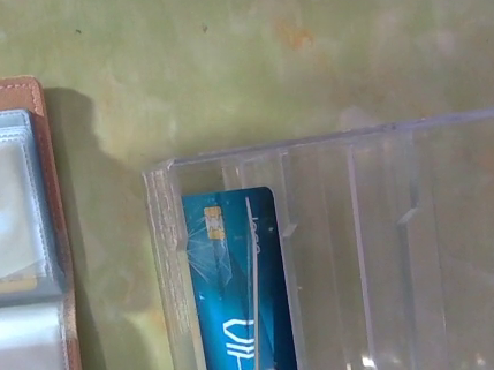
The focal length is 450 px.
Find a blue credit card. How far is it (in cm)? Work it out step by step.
Location: (217, 219)
Endpoints: (194, 300), (285, 287)
Size in the image = √((285 - 194)² + (300 - 287)²) = 92 px
True size ≈ 3.0 cm
Depth = focal length × true size / size in the image = 450 × 3.0 / 92 = 14.7 cm
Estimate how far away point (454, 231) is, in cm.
18.1
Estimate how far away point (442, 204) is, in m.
0.18
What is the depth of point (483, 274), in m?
0.18
